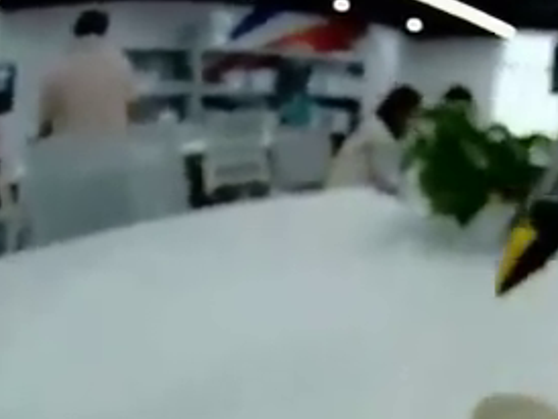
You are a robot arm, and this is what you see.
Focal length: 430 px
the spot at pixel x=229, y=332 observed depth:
55.8 cm
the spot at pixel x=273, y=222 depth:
108.1 cm
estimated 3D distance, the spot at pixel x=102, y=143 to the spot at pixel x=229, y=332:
75.4 cm
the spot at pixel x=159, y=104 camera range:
503.4 cm
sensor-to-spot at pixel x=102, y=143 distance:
108.8 cm
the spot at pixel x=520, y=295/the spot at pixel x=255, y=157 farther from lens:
the spot at pixel x=255, y=157
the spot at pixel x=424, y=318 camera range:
57.9 cm
